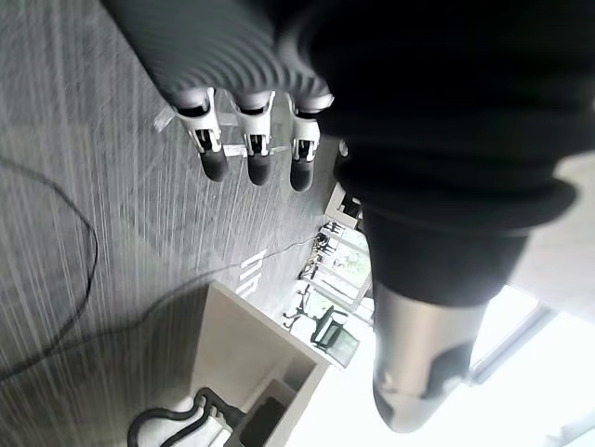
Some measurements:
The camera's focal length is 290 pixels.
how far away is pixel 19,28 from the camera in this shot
0.515m
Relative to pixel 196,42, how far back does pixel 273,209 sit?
1.662m
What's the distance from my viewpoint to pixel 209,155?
0.166m
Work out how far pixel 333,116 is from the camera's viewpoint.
0.078m
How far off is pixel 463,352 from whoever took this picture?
0.099m
